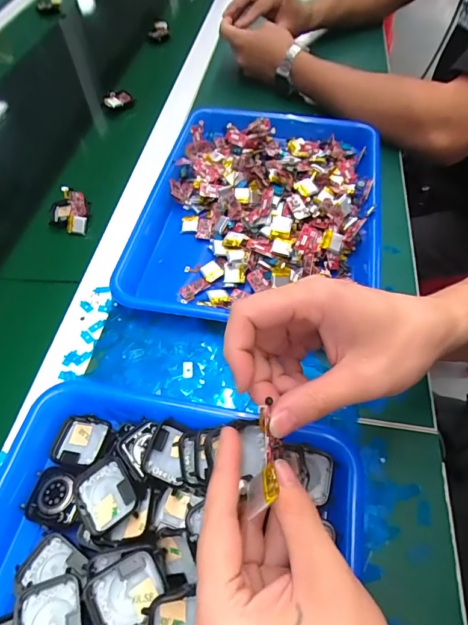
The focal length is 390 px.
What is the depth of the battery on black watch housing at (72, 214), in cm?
45.0
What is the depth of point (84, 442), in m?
0.29
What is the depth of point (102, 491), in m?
0.26
